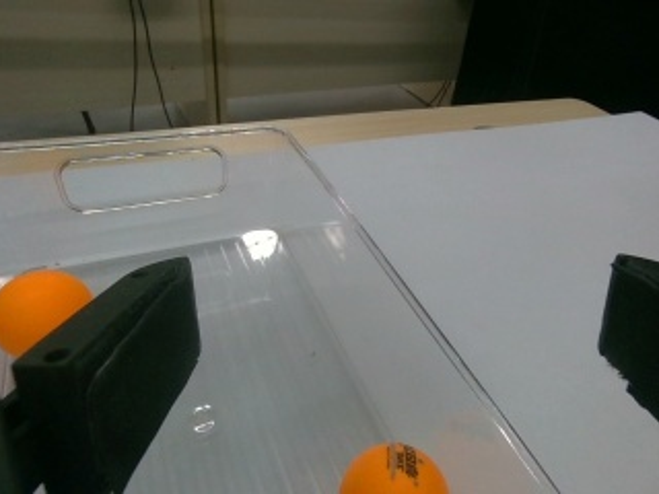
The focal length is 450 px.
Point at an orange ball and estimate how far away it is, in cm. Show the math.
Pixel: (392, 468)
Edge pixels: (349, 468), (437, 468)
Apparent size = 437 - 349 = 88 px
True size ≈ 3.3 cm
Depth = focal length · true size / apparent size = 450 · 3.3 / 88 = 16.9 cm
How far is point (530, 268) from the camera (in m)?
0.322
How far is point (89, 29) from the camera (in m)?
1.171
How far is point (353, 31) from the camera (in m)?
1.538
